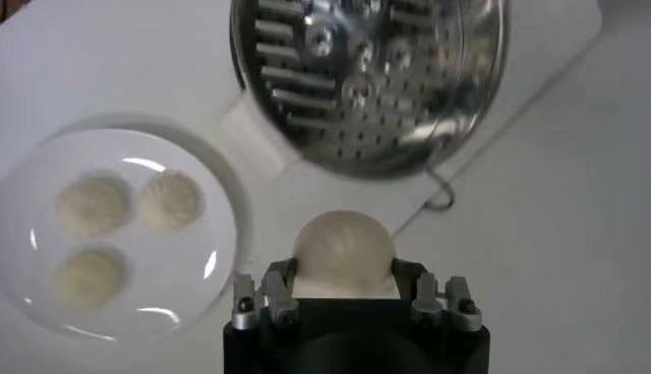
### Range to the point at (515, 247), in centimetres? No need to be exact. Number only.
51

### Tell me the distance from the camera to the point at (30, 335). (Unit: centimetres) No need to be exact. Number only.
48

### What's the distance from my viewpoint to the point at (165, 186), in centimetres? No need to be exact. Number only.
50

